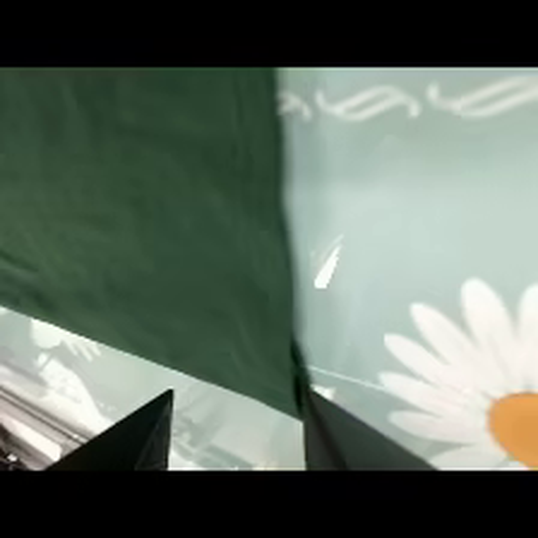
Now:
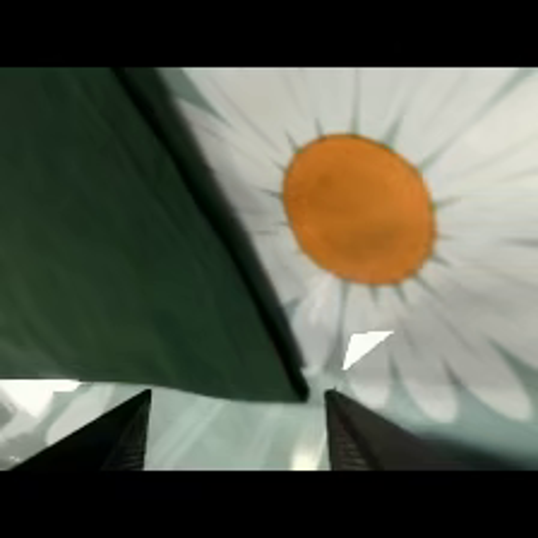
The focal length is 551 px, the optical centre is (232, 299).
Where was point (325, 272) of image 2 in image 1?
[492, 446]
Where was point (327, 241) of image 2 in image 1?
[509, 435]
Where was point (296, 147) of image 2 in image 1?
[524, 387]
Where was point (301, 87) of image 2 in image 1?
out of view
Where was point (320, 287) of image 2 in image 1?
[482, 449]
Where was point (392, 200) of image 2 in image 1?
out of view
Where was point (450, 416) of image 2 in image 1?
out of view
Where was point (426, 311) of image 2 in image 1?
out of view
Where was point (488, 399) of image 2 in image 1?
out of view
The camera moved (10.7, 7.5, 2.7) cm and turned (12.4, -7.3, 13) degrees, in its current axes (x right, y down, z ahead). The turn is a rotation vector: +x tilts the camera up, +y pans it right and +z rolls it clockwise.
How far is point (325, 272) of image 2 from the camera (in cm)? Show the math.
In image 1: (492, 446)
Lens distortion: small
With the camera's turn undone = (492, 446) rotated by (-12.4, 7.3, -13) degrees = (655, 517)
Disparity in x = 655 - 325 = 330 px
Pixels from centre = 655 - 232 = 423 px
Depth = (focal length * move right - pixels from centre * move ahead) / disparity = (551 * 10.7 - 423 * 2.7) / 330 = (5895.7 - 1142.1) / 330 = 4753.6 / 330 = 14.4 cm
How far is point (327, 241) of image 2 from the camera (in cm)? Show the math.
In image 1: (509, 435)
Lens distortion: small
With the camera's turn undone = (509, 435) rotated by (-12.4, 7.3, -13) degrees = (671, 500)
Disparity in x = 671 - 327 = 344 px
Pixels from centre = 671 - 232 = 439 px
Depth = (focal length * move right - pixels from centre * move ahead) / disparity = (551 * 10.7 - 439 * 2.7) / 344 = (5895.7 - 1185.3) / 344 = 4710.4 / 344 = 13.7 cm
